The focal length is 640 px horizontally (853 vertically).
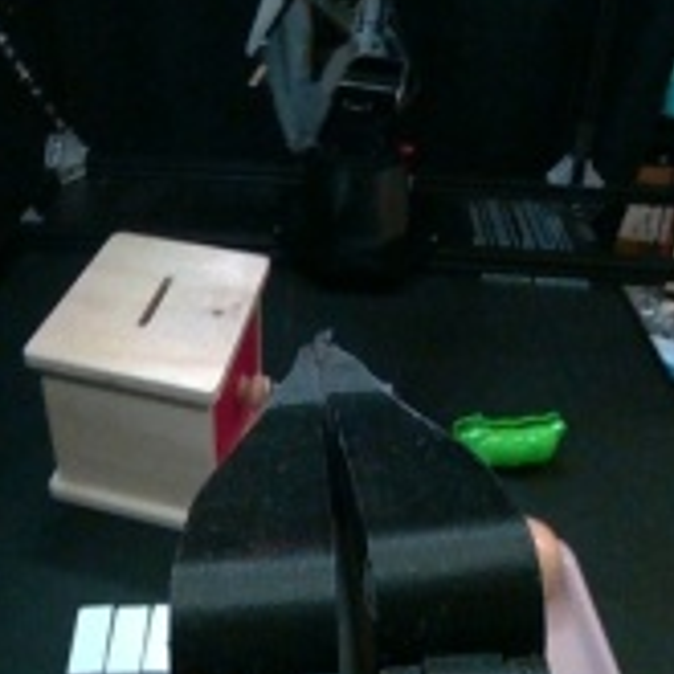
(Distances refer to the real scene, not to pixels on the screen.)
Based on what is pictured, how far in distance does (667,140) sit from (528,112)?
230 millimetres

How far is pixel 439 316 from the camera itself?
71.2 centimetres

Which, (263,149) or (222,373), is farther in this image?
(263,149)

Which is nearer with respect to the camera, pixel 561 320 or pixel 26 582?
pixel 26 582

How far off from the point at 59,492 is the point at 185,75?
1.835ft

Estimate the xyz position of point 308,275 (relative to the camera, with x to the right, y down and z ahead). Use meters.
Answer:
(-0.035, -0.055, 0.758)

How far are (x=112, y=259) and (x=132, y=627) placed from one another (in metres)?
0.25

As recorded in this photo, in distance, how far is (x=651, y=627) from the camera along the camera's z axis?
18.51 inches

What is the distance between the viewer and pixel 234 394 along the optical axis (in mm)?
512

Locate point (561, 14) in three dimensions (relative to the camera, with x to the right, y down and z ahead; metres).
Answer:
(0.298, -0.322, 0.842)

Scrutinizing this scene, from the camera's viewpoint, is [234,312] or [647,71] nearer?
[234,312]

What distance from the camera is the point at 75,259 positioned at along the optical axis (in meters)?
0.77

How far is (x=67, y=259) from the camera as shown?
2.520 ft

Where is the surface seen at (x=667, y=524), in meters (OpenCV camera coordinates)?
(0.265, 0.113, 0.531)

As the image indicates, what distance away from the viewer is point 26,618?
0.45m

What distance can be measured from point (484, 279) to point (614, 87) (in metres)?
0.32

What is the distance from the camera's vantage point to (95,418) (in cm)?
48.2

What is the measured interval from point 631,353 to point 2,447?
0.62 meters

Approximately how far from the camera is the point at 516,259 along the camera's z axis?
0.77 metres

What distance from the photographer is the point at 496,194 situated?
0.92m

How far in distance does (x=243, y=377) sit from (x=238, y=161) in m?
0.51
